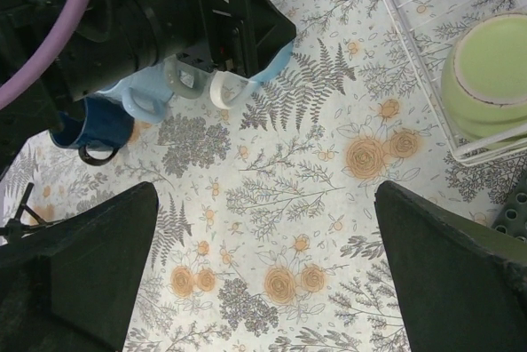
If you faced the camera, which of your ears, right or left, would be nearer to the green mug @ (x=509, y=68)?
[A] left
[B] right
A

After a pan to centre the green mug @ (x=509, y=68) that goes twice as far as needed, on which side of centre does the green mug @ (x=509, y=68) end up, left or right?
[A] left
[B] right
A

